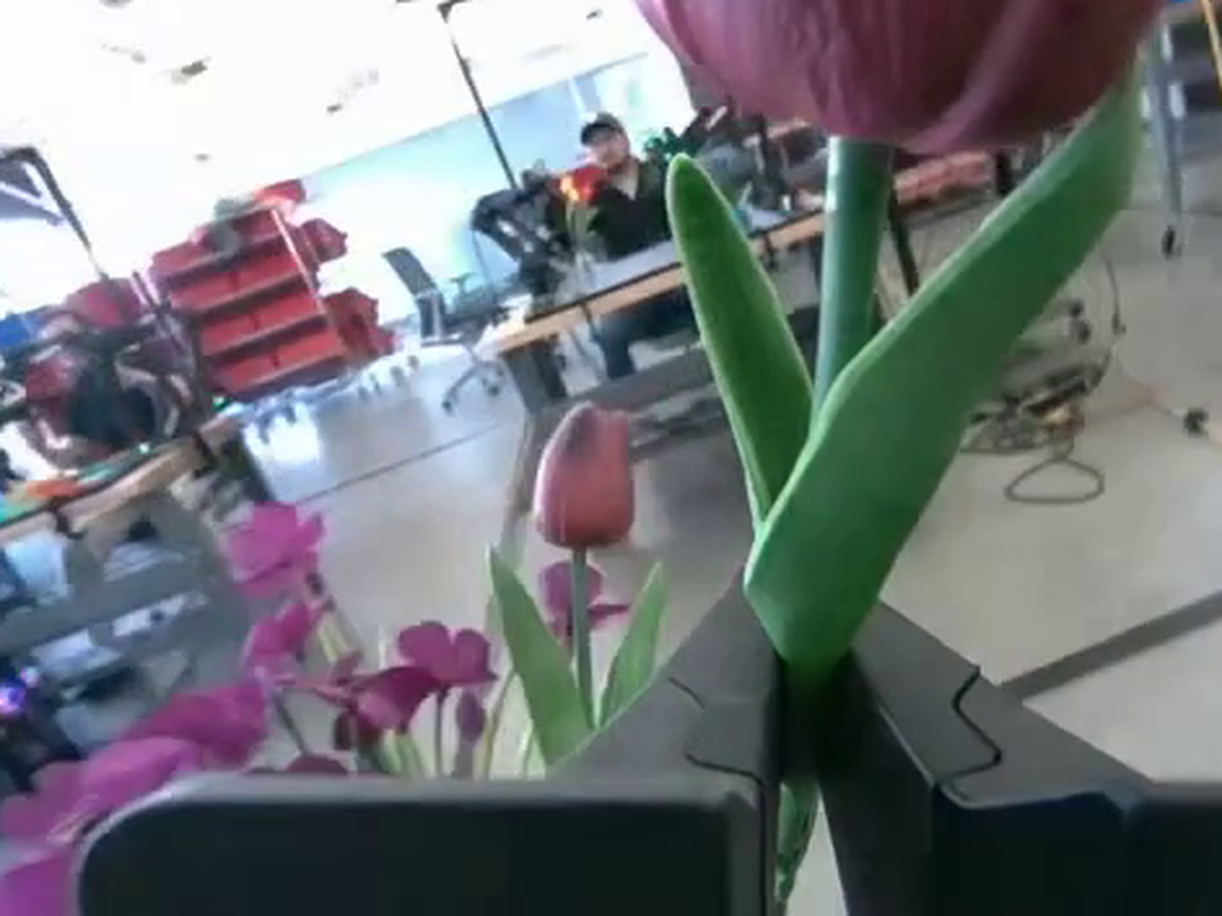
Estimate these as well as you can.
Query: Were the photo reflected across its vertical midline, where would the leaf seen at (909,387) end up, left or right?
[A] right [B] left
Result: B
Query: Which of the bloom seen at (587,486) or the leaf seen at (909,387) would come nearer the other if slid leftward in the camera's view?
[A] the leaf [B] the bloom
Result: A
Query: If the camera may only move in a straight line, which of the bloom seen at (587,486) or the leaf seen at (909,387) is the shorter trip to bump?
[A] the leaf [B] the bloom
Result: A
